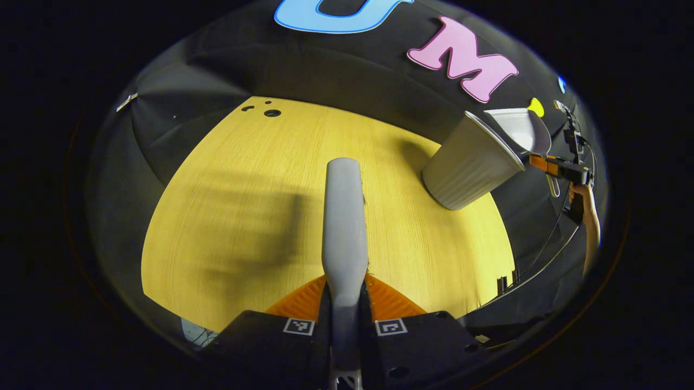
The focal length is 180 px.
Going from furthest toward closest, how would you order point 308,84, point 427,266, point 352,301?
point 308,84
point 427,266
point 352,301

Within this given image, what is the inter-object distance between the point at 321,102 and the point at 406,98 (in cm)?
30.6

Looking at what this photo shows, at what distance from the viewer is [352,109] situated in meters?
0.562

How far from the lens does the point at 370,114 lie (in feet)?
1.892

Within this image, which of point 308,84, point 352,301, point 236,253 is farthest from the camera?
point 308,84

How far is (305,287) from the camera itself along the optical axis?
0.117 m

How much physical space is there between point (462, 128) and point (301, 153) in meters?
0.394

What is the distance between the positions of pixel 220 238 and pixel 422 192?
1.562 ft

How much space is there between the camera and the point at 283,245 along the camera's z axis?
0.259m

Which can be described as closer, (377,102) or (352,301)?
(352,301)

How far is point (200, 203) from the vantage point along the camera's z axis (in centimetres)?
24.4

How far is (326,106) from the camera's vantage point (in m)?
0.562

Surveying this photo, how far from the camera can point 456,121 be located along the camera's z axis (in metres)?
0.507

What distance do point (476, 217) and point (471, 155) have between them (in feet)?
0.937

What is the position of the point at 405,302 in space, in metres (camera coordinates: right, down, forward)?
(0.040, 0.079, 0.091)

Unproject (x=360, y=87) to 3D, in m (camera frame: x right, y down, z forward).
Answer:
(0.048, -0.409, 0.456)

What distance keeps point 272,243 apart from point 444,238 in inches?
14.75

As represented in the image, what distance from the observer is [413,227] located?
0.357 meters

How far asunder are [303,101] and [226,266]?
24.85 inches

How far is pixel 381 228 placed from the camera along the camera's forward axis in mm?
332

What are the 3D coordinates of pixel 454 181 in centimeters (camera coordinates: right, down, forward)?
(26.2, -4.7, 36.1)

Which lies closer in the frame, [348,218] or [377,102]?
[348,218]

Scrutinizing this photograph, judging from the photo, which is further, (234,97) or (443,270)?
(234,97)
